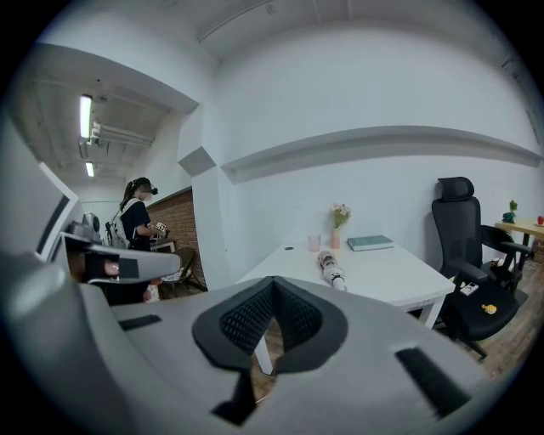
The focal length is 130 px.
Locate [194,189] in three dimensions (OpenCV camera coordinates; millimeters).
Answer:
(-786, -252, 1167)

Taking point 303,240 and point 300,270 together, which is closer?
point 300,270

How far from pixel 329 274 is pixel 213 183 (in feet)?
3.484

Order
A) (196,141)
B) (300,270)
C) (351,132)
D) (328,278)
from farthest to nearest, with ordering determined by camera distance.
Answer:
(196,141), (351,132), (300,270), (328,278)

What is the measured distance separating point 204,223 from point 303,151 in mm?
1057

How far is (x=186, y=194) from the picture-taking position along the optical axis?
1.525 meters

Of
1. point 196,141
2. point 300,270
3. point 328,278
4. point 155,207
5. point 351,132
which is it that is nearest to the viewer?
point 328,278

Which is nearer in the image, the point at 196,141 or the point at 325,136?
the point at 325,136

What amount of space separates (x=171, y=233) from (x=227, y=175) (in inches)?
63.01

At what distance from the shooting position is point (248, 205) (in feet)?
3.674

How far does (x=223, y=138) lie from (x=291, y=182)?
716 millimetres

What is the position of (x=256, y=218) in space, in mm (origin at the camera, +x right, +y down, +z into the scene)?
(-136, 35, 1098)

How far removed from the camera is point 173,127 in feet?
4.934

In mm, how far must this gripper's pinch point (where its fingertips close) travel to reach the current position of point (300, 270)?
501

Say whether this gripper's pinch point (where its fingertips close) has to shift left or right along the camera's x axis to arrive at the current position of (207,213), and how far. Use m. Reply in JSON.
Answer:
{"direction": "left", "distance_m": 0.574}

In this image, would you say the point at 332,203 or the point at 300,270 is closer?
the point at 300,270

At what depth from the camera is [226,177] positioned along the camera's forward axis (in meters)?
1.102

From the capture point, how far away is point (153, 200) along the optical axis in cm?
184.7

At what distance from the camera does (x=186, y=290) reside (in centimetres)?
152.0

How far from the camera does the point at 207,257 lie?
1134 millimetres

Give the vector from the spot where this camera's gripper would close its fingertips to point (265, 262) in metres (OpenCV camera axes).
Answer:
(-0.028, 0.213, 0.572)

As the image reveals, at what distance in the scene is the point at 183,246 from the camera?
1.662 meters

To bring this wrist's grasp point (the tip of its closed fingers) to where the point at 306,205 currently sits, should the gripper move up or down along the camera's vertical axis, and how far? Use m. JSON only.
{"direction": "up", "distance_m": 0.123}

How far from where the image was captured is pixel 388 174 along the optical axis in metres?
0.660

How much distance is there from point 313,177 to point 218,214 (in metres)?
0.803

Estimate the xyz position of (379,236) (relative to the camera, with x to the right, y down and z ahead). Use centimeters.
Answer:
(70.8, 14.4, 69.1)

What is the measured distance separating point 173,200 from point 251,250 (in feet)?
5.043
